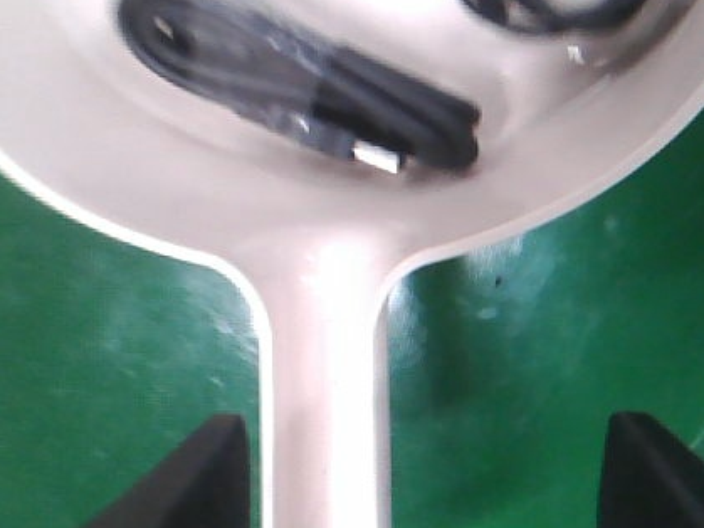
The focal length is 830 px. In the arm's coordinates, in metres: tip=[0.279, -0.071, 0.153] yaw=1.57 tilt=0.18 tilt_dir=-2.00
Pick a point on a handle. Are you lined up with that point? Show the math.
Handle: pixel (326, 510)
Where the gripper would land: (500, 229)
Gap right in the image ≈ -0.035 m
Gap up in the image ≈ -0.054 m
Image right, in the arm's axes = (cos(yaw), sin(yaw)) = (cos(1.57), sin(1.57)) = (0.001, 1.000)
Image up, in the arm's axes = (-sin(yaw), cos(yaw)) = (-1.000, 0.001)
Move = gap right * image right + gap up * image up = -0.035 * (0.001, 1.000) + (-0.054) * (-1.000, 0.001) = (0.054, -0.035) m
New position = tip + move = (0.279, -0.071) + (0.054, -0.035) = (0.333, -0.106) m
Length of the move = sqrt(0.054^2 + (-0.035)^2) = 0.064 m
Lined up (within 0.02 m)? 0.064 >= 0.02, so no
